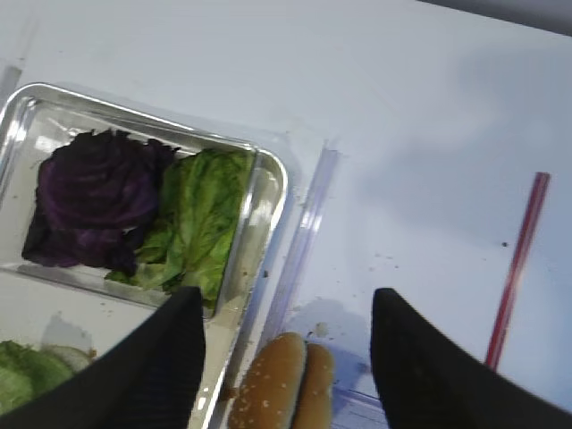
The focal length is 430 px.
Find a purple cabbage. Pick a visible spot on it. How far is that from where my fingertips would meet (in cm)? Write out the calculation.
Where the fingertips would meet: pixel (287, 321), depth ~ 11.9 cm
Purple cabbage: pixel (100, 180), depth ~ 32.8 cm
Forward = object depth - fingertip depth = 32.8 - 11.9 = 20.9 cm
Right of the fingertips ~ -14.0 cm
Down from the fingertips ~ -4.8 cm
Straight-line distance = sqrt(forward**2 + right**2 + down**2) = sqrt(20.9**2 + (-14.0)**2 + (-4.8)**2) = 25.6 cm
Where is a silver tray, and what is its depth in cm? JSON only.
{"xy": [42, 116], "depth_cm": 39.7}
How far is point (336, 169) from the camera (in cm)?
37.2
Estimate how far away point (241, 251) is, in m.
0.365
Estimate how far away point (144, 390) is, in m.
0.076
